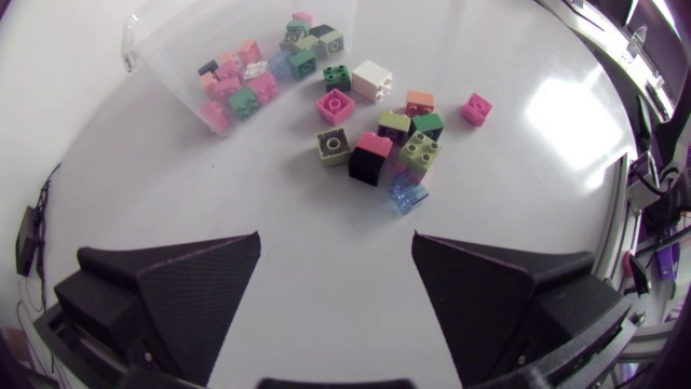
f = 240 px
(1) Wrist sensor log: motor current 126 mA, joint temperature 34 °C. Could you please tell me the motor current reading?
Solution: The motor current reading is 126 mA.
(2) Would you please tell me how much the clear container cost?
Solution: Sorry, I can't tell its price.
(3) farther from camera: the spot at pixel 219,126 or the spot at pixel 392,224?
Solution: spot at pixel 219,126
(4) What's the depth to the loose bricks seen at 383,130 (mm)?
Solution: 254
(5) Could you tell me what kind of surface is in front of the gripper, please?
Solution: It is a smooth, shiny white surface.
(6) 100 mm — is the spot at pixel 306,257 closer than that to the camera? (yes/no)
Solution: No
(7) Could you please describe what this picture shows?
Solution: A robot gripper's two dark fingers point towards a group of colourful toy building bricks, with more bricks in a clear plastic container behind them.
(8) How far apart, point to point, are the spot at pixel 306,257 and the loose bricks seen at 383,130 (mm)?
Solution: 153
